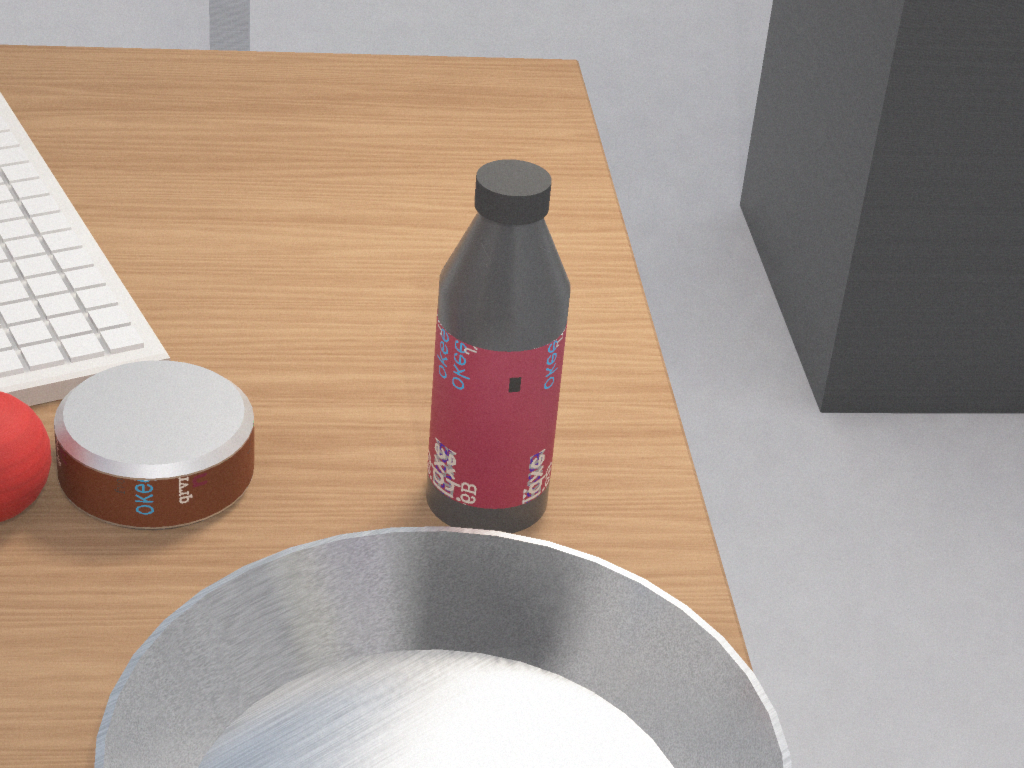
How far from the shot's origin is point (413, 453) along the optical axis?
0.873m

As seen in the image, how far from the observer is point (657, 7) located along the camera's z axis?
9.425 ft

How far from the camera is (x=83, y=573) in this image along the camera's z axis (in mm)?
789

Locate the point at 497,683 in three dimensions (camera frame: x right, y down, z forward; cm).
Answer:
(-0.6, 11.7, 74.8)

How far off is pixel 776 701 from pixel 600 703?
95.5 cm

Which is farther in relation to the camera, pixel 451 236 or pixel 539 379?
pixel 451 236

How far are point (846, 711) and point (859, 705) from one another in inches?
0.60

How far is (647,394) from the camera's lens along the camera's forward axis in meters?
0.926

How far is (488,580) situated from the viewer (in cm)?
75.9

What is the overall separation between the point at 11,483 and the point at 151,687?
0.138 m

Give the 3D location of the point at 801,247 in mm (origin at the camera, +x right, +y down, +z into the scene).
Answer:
(317, -150, 2101)

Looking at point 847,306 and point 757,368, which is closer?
point 847,306

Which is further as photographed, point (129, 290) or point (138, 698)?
point (129, 290)

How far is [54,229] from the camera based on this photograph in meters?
0.977

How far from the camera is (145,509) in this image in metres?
0.803

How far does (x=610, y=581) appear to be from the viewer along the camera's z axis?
74.6 centimetres

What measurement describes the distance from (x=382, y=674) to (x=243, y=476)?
12.7cm

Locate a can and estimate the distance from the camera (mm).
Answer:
(154, 444), 806 mm
